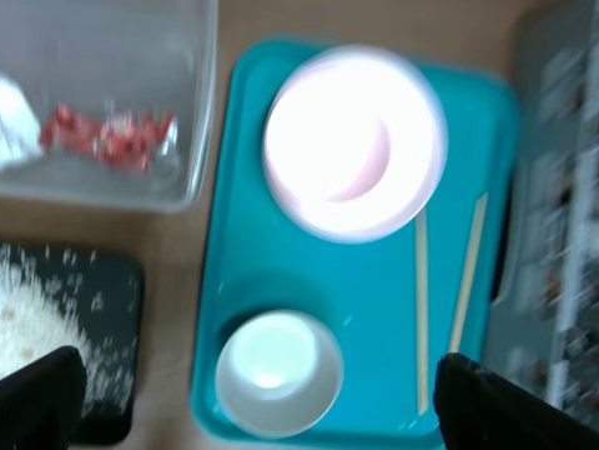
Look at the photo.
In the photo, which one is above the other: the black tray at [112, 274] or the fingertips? The black tray at [112, 274] appears above the fingertips in the photo.
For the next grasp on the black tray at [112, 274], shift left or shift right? Left, as far as I can tell.
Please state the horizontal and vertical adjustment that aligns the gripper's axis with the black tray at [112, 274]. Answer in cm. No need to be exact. Move the gripper 15 cm left and 15 cm down.
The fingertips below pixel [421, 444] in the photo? No.
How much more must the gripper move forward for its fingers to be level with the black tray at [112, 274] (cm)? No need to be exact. 27 cm or so.
